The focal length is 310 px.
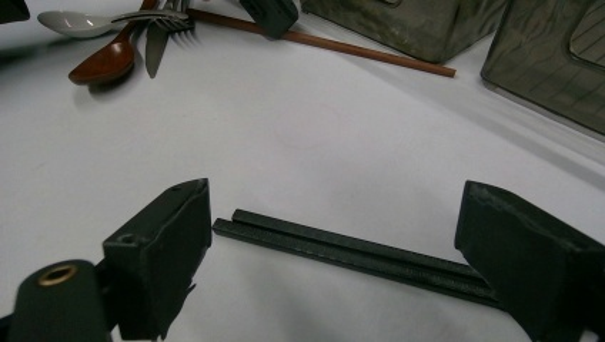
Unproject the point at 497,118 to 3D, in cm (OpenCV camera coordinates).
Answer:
(10.8, -2.9, 17.0)

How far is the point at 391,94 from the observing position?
193mm

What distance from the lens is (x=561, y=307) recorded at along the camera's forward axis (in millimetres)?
61

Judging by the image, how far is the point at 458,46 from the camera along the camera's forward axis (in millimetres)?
204

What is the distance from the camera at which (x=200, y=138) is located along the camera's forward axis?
0.187 metres

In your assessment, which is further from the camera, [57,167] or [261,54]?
[261,54]

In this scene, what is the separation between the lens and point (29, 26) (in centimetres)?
33.2

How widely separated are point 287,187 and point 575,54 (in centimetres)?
14.8

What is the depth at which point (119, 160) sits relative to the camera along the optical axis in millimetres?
184

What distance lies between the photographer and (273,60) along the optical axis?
0.234 metres

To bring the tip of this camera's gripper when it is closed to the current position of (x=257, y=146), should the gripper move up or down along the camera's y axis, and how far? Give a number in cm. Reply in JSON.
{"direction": "up", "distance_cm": 2.3}

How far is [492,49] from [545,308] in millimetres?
157

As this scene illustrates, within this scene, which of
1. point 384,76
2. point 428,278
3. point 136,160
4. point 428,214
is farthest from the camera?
point 384,76

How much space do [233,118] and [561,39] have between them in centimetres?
17.5

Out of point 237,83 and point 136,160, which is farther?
point 237,83

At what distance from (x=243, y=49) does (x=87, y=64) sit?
0.385ft

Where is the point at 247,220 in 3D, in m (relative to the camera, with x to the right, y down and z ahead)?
(-0.025, 0.022, 0.142)

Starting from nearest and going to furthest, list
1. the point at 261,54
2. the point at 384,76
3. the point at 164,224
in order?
the point at 164,224
the point at 384,76
the point at 261,54

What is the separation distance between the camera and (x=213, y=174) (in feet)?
0.550

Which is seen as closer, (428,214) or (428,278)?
(428,278)

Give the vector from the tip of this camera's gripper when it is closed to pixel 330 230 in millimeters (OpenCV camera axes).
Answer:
(4, 18, 26)

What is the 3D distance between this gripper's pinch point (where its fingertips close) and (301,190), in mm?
43

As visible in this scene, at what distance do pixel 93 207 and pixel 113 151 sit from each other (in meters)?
0.041

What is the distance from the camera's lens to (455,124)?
0.170 metres

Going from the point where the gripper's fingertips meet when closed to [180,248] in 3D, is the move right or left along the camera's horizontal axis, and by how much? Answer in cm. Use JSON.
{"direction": "left", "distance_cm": 3.7}

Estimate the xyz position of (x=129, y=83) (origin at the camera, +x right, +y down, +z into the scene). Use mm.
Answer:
(-133, -69, 238)

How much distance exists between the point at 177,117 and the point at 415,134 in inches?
5.87
